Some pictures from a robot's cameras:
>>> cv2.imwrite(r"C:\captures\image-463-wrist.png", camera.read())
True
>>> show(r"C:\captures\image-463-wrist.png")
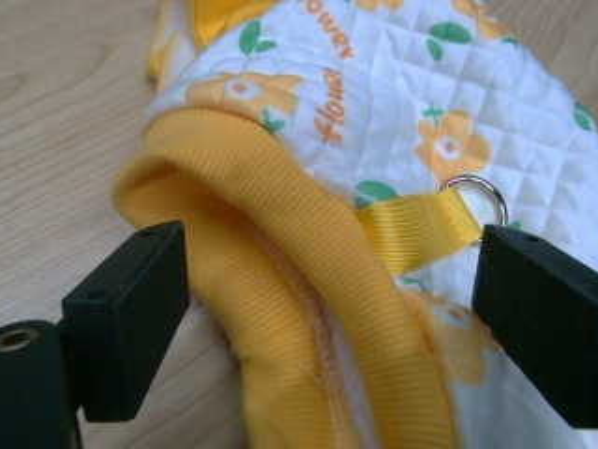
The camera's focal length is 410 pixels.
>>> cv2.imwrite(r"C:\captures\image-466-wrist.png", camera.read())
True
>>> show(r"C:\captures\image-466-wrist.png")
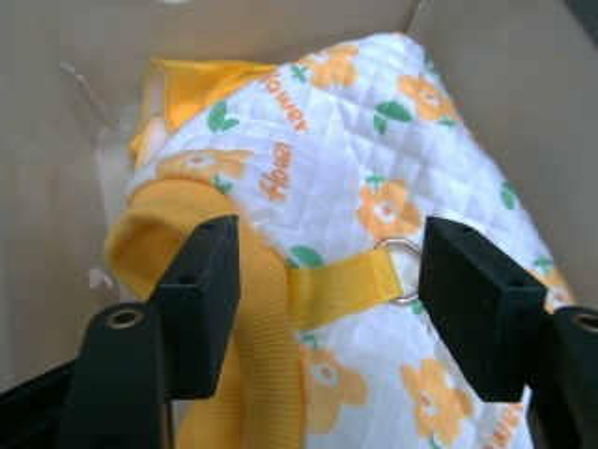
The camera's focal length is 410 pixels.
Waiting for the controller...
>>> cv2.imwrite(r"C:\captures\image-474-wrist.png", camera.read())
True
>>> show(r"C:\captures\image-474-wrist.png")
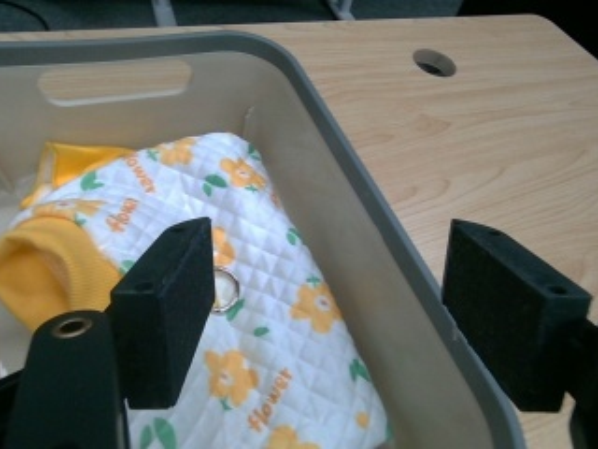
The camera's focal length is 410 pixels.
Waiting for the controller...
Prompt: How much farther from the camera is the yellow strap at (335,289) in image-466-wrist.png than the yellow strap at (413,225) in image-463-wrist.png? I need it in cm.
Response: 2.4cm

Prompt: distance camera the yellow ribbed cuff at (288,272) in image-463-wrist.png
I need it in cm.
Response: 11.2cm

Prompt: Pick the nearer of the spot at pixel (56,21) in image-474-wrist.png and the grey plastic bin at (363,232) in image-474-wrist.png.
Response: The grey plastic bin at (363,232) in image-474-wrist.png

